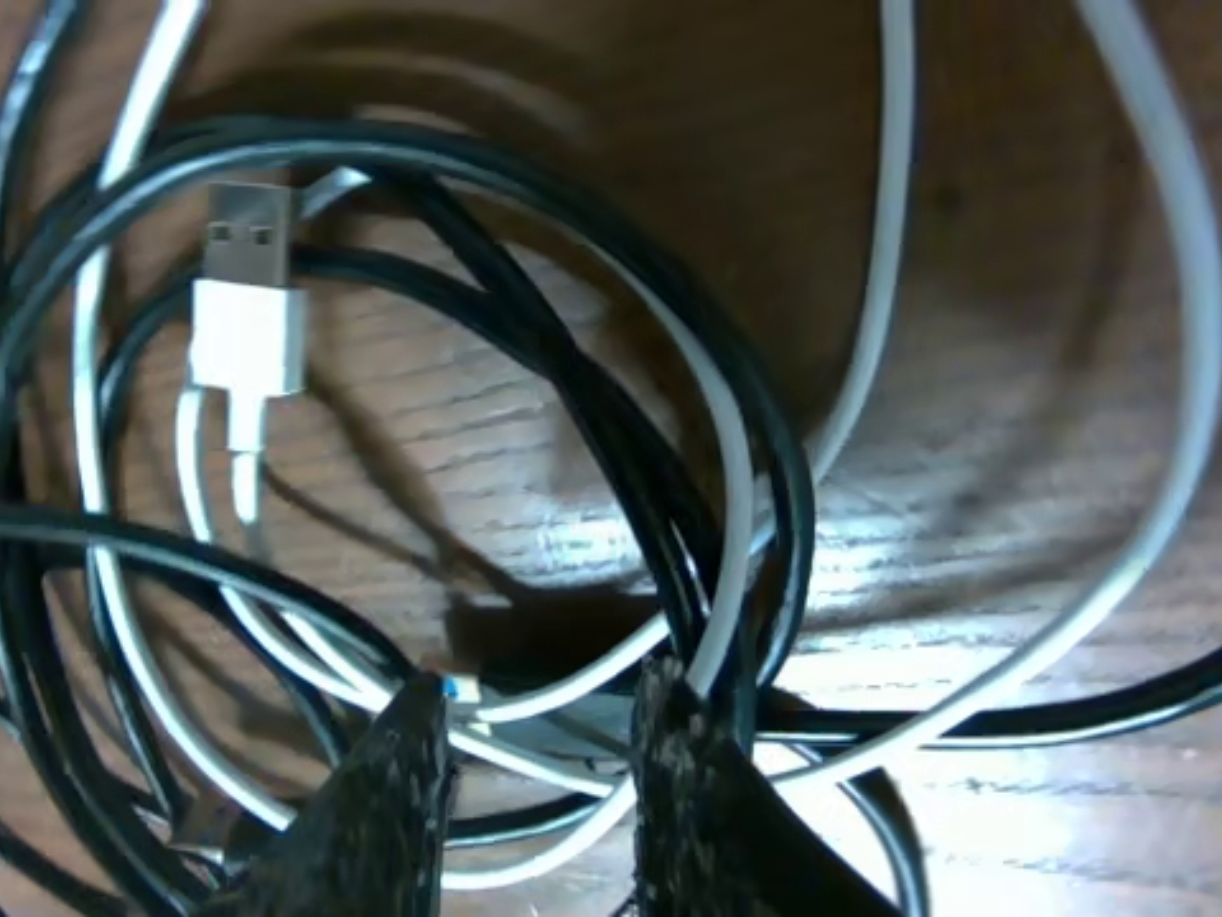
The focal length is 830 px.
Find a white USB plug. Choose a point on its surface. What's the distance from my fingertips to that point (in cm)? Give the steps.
Where the fingertips would meet: pixel (525, 758), depth ≈ 9.5 cm
White USB plug: pixel (248, 317), depth ≈ 10.8 cm
Ahead = object depth - fingertip depth = 10.8 - 9.5 = 1.3 cm
Right of the fingertips ≈ -3.6 cm
Down from the fingertips ≈ -5.3 cm
Straight-line distance = sqrt(ahead^2 + right^2 + down^2) = sqrt(1.3^2 + (-3.6)^2 + (-5.3)^2) = 6.5 cm
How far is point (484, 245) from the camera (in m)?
0.103
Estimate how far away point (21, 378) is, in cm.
13.0
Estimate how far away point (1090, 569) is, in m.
0.101
